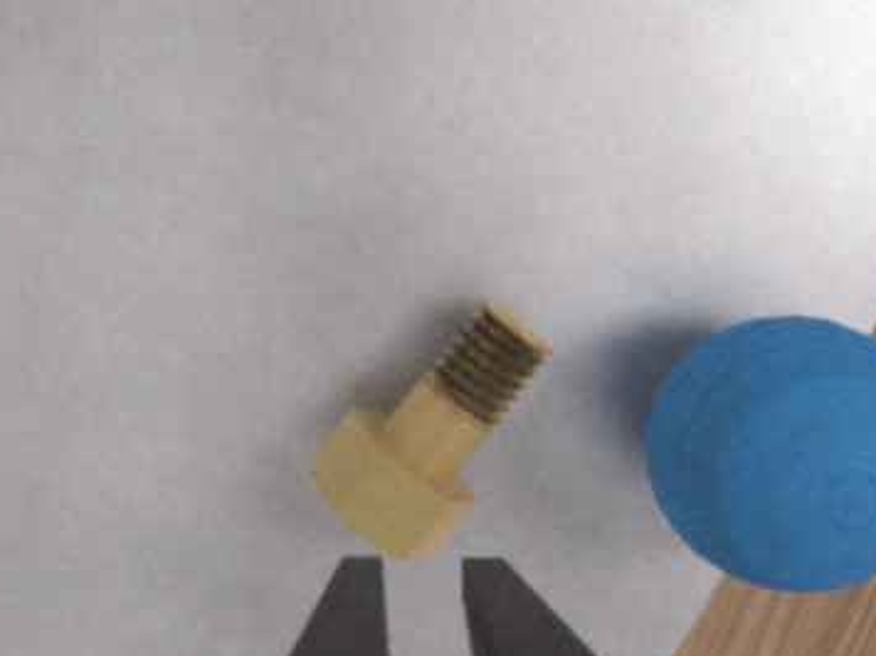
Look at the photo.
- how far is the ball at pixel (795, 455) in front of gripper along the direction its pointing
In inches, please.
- ~0.8 in.
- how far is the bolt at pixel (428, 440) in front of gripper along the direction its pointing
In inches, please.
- ~1.9 in.
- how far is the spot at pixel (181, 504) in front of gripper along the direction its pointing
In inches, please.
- ~3.0 in.
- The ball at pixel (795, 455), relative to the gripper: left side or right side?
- Right.
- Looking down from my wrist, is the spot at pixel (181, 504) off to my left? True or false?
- True.
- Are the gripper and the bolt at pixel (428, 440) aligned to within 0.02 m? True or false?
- True.
